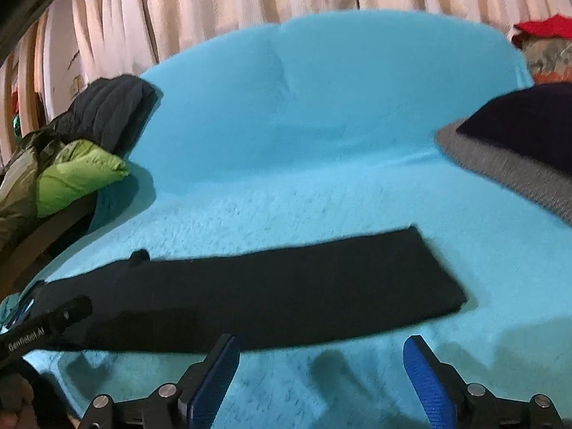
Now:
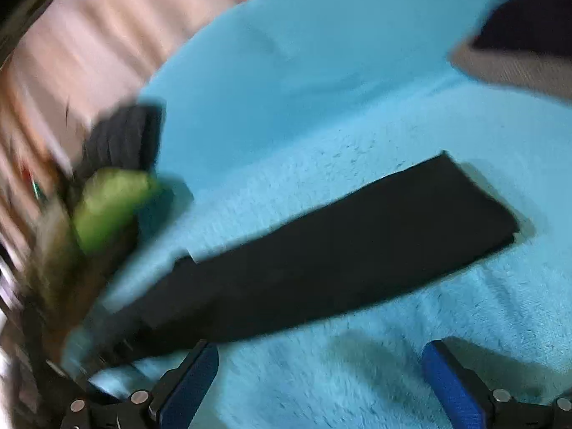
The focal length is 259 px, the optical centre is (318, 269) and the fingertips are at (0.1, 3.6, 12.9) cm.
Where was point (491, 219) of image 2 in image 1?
[444, 289]
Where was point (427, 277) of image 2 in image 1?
[383, 325]
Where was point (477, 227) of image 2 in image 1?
[433, 294]
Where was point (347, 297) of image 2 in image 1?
[313, 332]
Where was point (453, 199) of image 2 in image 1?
[416, 268]
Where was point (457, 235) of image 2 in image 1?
[415, 297]
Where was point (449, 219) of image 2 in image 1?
[410, 283]
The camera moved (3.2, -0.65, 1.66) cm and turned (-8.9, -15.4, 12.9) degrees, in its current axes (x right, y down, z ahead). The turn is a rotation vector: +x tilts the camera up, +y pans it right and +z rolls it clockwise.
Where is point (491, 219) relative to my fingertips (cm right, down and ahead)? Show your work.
Same point in image 1: (444, 289)
Lens distortion: too large to triangulate
Depth by eye ≈ 11.8 cm
Right of the camera ≈ 9.5 cm
Down from the camera ≈ -2.7 cm
From the fingertips = (right, down, depth) - fingertips = (9.5, -2.7, 11.8) - (0.1, 3.6, 12.9) = (9.4, -6.3, -1.1) cm
If I closed now, would that point be between the fingertips? no
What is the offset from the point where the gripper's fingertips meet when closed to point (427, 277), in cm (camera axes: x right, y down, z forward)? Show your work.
Same point in image 1: (383, 325)
Lens distortion: small
Without the rotation = (383, 325) rotated by (8.9, 15.4, -12.9) degrees = (470, 262)
Shift in x = 470 - 427 = 43 px
Pixels from centre = 470 - 318 = 152 px
Depth = (focal length × move right - pixels from centre × move ahead) / shift = (259 × 3.2 - 152 × 1.66) / 43 = (828.8 - 252.32) / 43 = 576.48 / 43 = 13.4 cm
Right of the camera ≈ 6.0 cm
Down from the camera ≈ 0.4 cm
From the fingertips = (right, down, depth) - fingertips = (6.0, 0.4, 13.4) - (0.1, 3.6, 12.9) = (5.9, -3.2, 0.5) cm
If I closed now, would that point be between the fingertips? no
